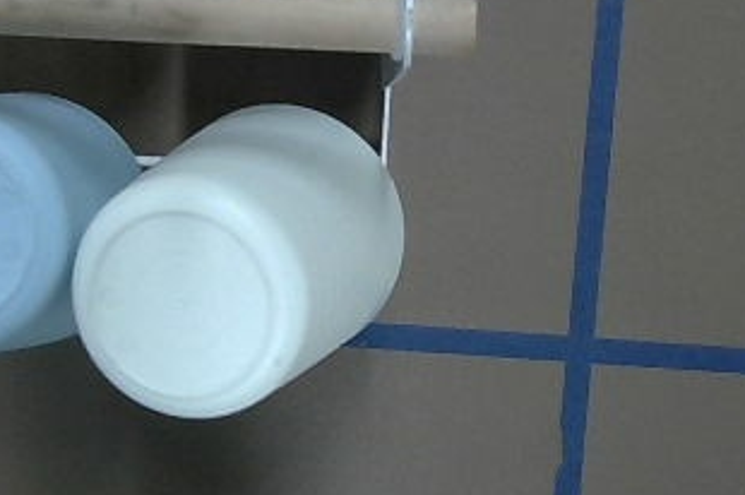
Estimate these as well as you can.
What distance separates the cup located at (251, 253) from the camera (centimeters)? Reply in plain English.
Around 24.9 cm.
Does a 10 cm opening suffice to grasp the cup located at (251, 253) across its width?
yes
